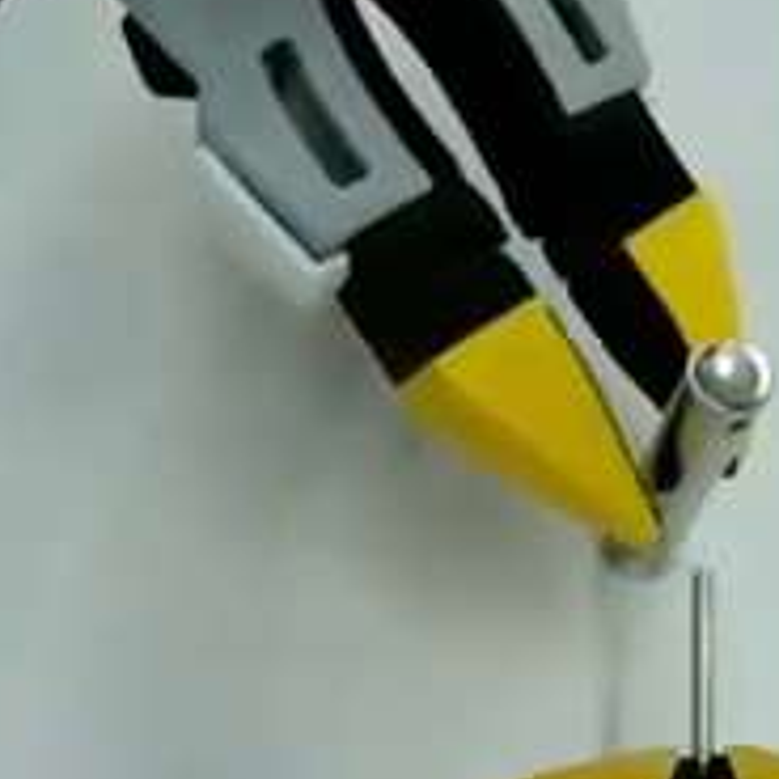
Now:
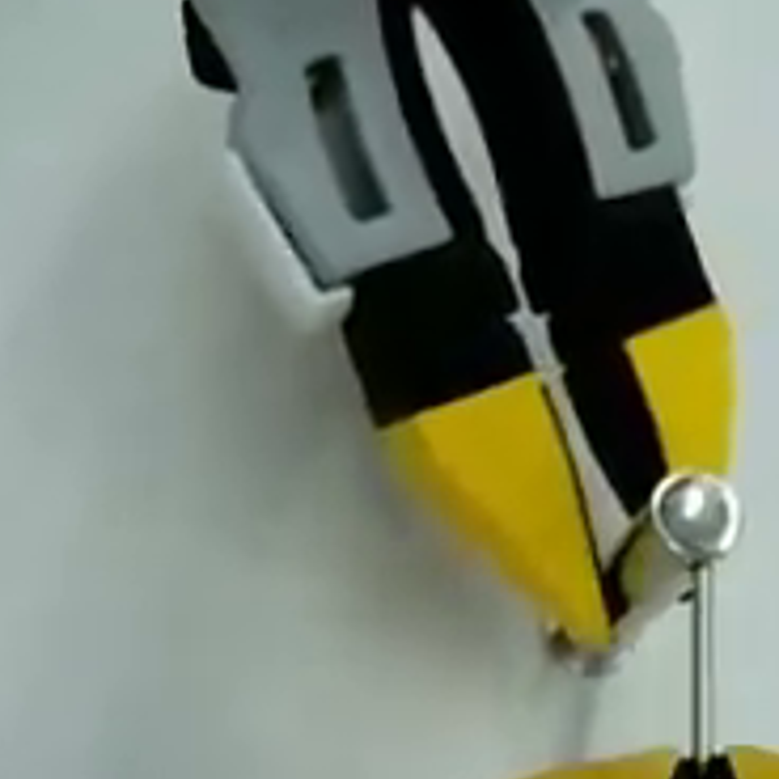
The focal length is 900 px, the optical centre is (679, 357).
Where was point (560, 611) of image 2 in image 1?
[606, 519]
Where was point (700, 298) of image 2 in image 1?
[683, 189]
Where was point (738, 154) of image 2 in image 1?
[723, 95]
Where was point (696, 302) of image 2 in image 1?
[680, 193]
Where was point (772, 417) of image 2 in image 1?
out of view
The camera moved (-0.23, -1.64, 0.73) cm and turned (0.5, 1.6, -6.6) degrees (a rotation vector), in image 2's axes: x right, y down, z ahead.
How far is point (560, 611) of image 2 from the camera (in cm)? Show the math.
Match in image 1: (606, 519)
Lens distortion: too large to triangulate
Estimated depth ≈ 13.4 cm
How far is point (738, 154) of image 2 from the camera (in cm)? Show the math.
Match in image 1: (723, 95)
Lens distortion: too large to triangulate
Estimated depth ≈ 26.8 cm
